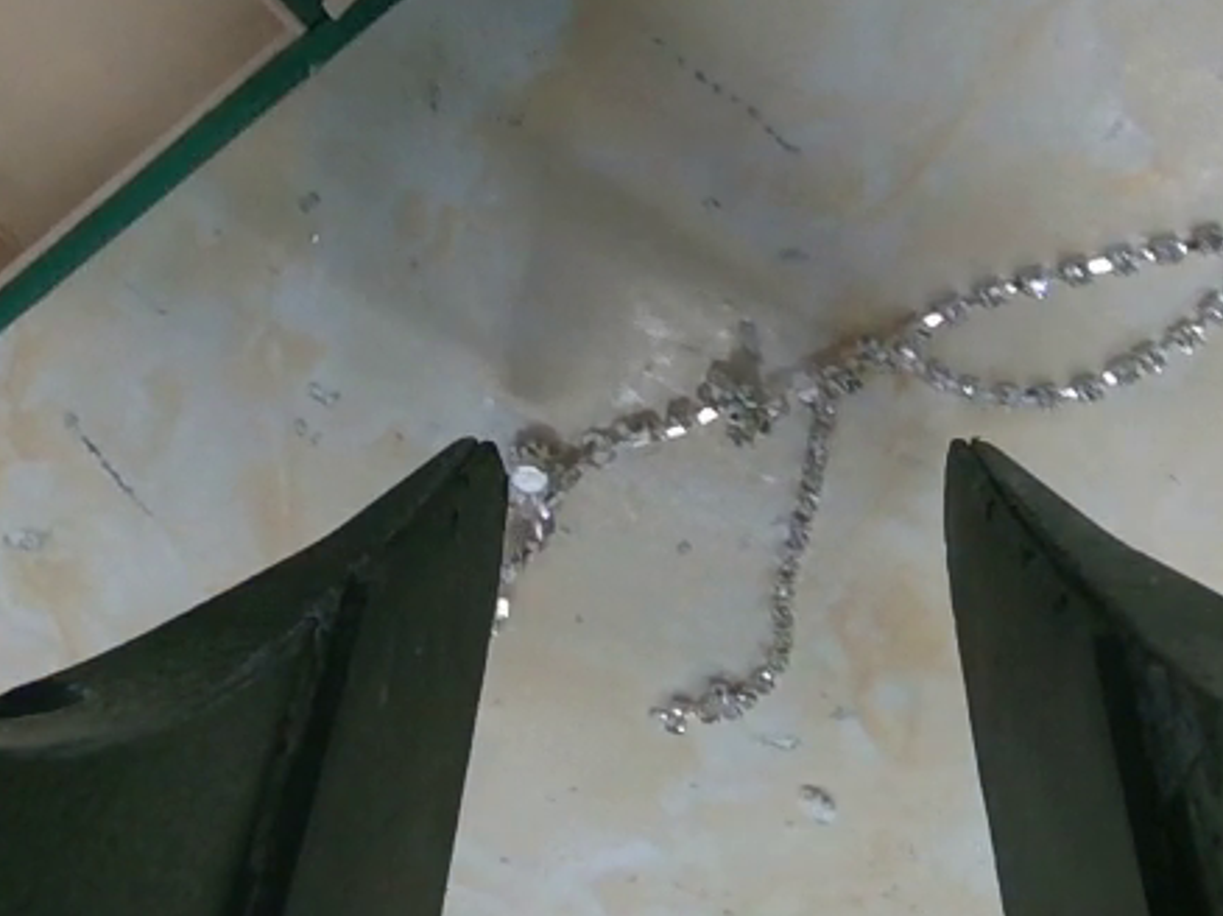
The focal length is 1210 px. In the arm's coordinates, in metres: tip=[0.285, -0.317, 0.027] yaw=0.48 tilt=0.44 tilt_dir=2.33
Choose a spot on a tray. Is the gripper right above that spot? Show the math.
Tray: pixel (115, 199)
Where the gripper would land: (733, 422)
Error right in the image ≈ -0.062 m
Error up in the image ≈ 0.039 m
Image right, in the arm's axes = (cos(yaw), sin(yaw)) = (cos(0.48), sin(0.48)) = (0.887, 0.462)
Image up, in the arm's axes = (-sin(yaw), cos(yaw)) = (-0.462, 0.887)
Move = error right · image right + error up · image up = -0.062 · (0.887, 0.462) + 0.039 · (-0.462, 0.887) = (-0.073, 0.006) m
Target = tip + move = (0.285, -0.317) + (-0.073, 0.006) = (0.212, -0.311) m
Distance to move = √((-0.073)² + 0.006²) = 0.073 m
Lined up (within 0.02 m)? 0.073 ≥ 0.02, so no
